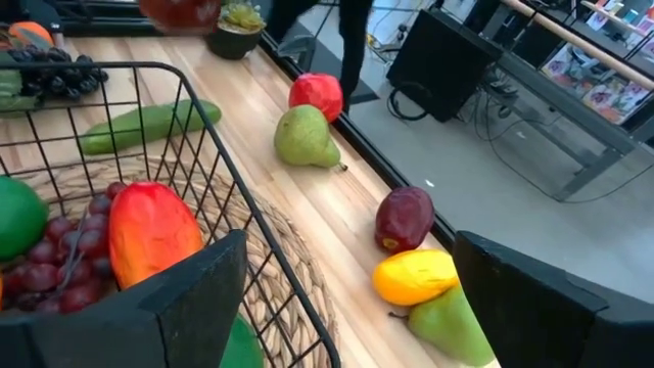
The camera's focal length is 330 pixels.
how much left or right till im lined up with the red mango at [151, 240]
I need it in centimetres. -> 12.9 centimeters to the left
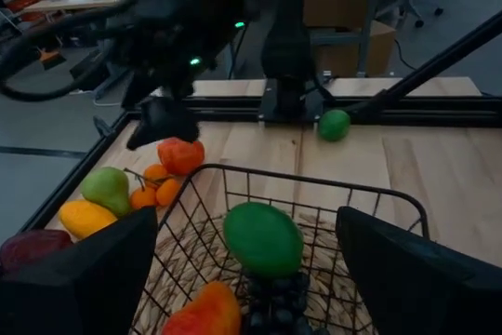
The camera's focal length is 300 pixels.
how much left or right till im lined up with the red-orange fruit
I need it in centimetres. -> 8.4 centimeters to the left
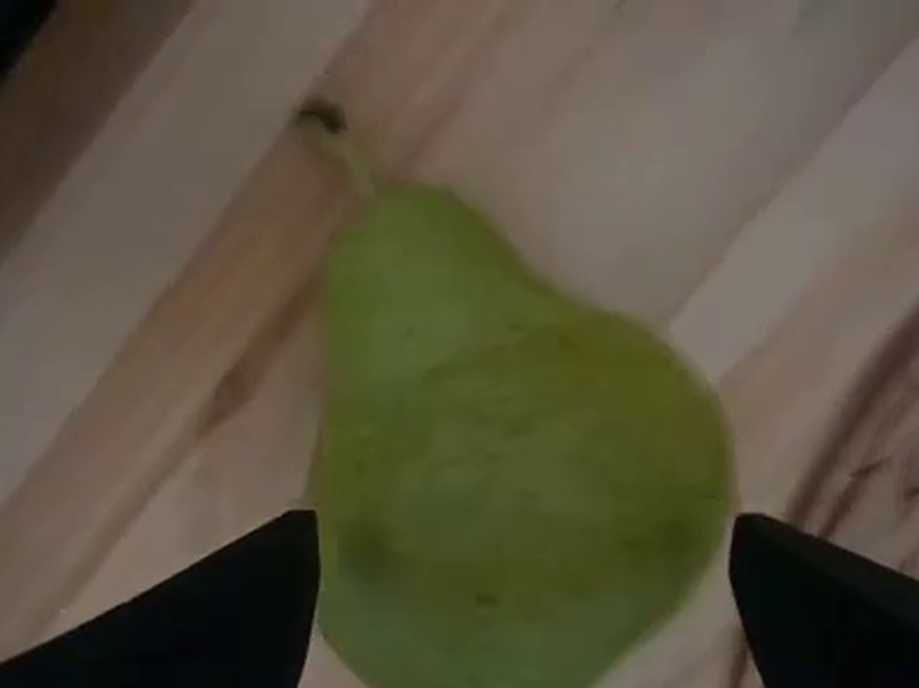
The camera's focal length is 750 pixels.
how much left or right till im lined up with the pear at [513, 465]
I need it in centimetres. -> 0.4 centimeters to the left
